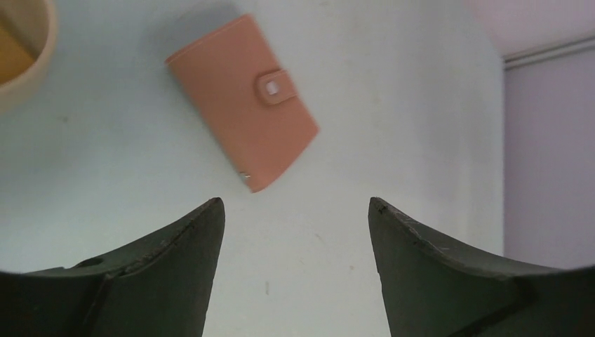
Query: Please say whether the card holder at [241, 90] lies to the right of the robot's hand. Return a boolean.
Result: False
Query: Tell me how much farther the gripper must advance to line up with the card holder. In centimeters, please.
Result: 8.9 cm
